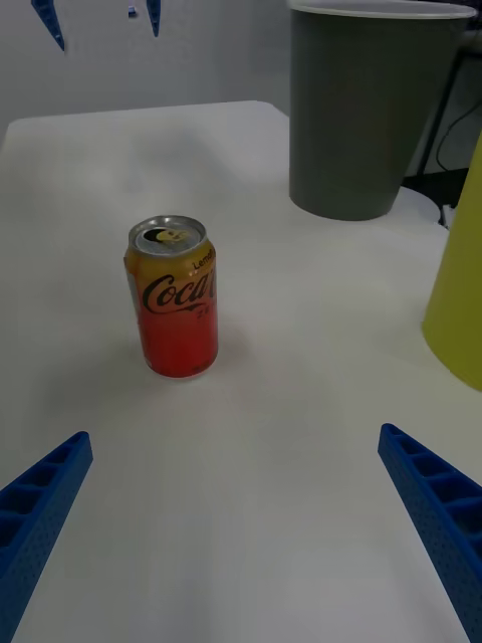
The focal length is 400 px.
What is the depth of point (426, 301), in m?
0.417
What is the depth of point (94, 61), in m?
1.416
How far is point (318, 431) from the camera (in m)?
0.300
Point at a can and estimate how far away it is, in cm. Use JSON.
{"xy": [174, 295], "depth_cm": 26.9}
